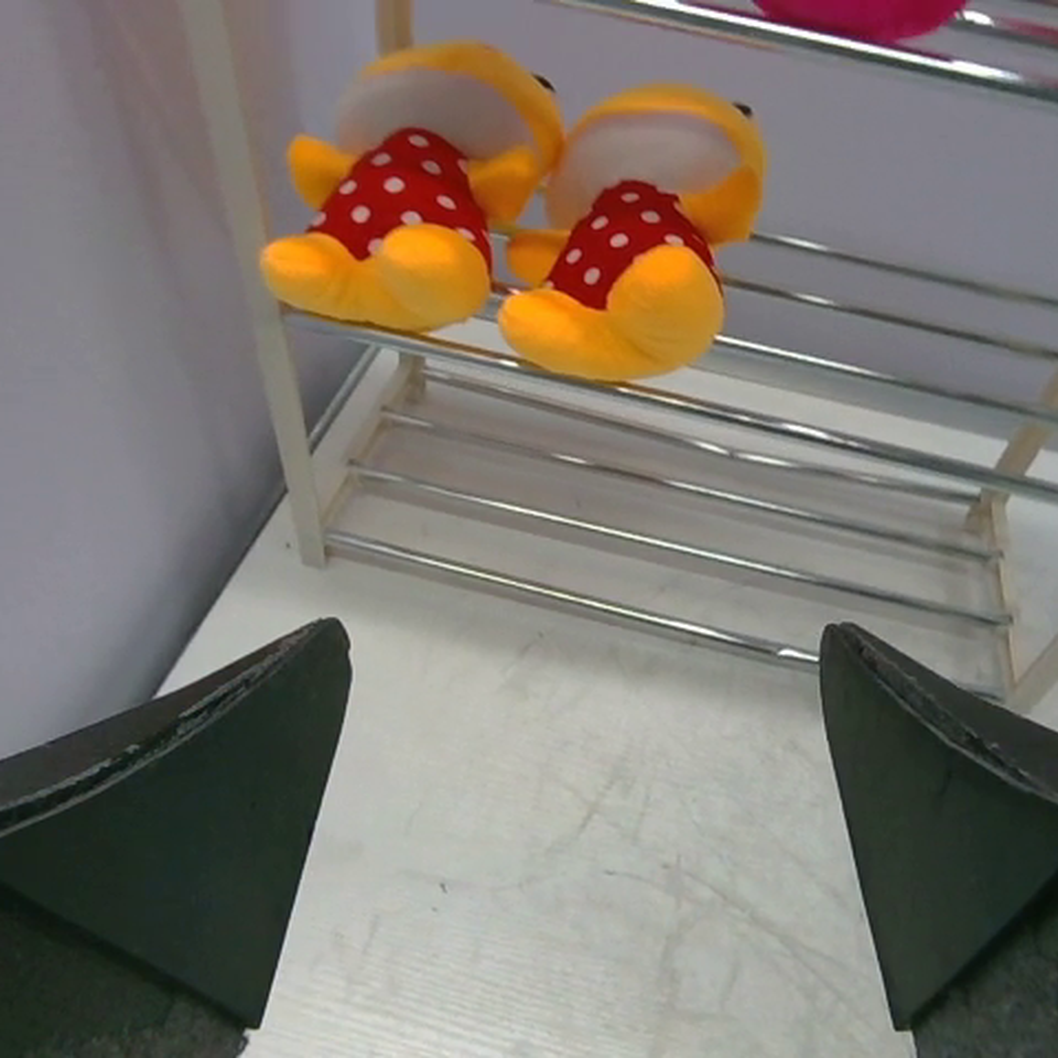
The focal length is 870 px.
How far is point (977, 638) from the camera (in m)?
0.580
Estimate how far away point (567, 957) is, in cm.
41.5
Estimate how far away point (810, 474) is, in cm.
65.8
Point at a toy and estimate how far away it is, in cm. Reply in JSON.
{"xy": [448, 137], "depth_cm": 40.8}
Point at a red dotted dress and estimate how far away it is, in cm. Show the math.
Pixel: (633, 219)
Edges: (554, 265), (688, 220)
Size in pixels = sqrt((688 - 554)^2 + (265 - 220)^2) = 141 px
True size: about 6.3 cm
Distance = focal length * true size / size in pixels = 870 * 6.3 / 141 = 38.9 cm
